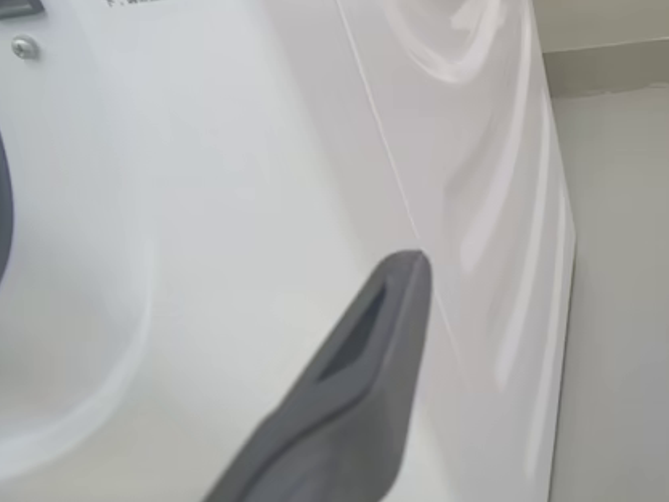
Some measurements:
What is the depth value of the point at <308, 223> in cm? roughly 28.8 cm
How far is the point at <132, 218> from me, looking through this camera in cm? roughly 32.6 cm
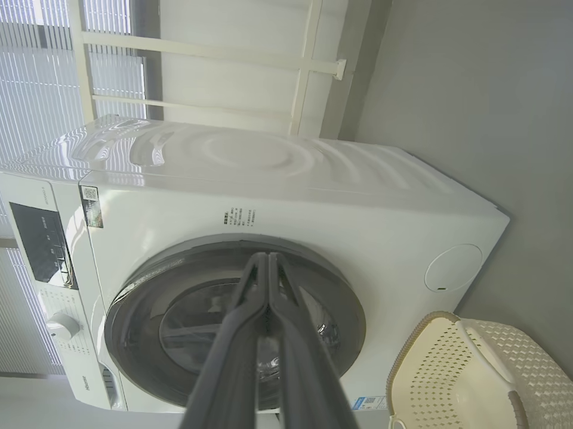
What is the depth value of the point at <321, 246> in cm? roughly 47.7 cm
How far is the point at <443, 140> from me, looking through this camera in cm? roughly 69.7 cm
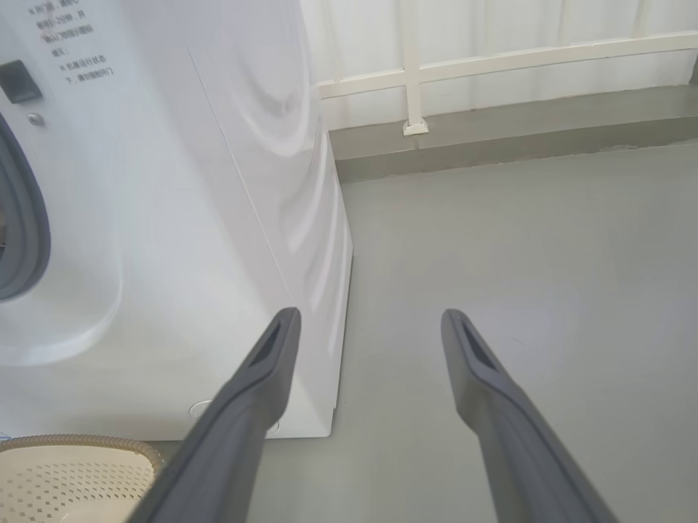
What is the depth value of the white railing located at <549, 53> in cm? roughly 83.1 cm
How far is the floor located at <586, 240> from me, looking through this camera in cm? roughly 64.0 cm
